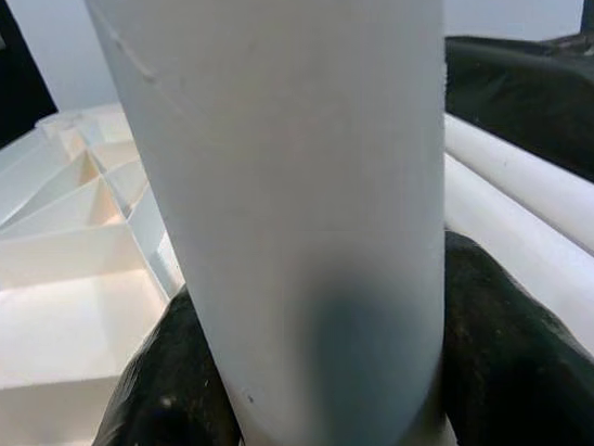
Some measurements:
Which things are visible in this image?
A pale rounded object, dark gripper fingers, a white divided structure, white tube-like shapes and a black covering are visible.
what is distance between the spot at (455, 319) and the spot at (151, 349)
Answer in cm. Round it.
The actual distance between the spot at (455, 319) and the spot at (151, 349) is close to 4 cm.
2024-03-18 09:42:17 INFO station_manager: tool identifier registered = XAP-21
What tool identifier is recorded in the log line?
The recorded tool identifier is XAP-21.
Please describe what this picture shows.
A large, pale, smooth, rounded object fills the centre of the view between two dark gripper fingers, with a white compartmented structure on the left and white tube-like shapes beside a black covering on the right.
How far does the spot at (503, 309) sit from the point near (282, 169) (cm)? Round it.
The point near (282, 169) and the spot at (503, 309) sit about 4 cm from each other.
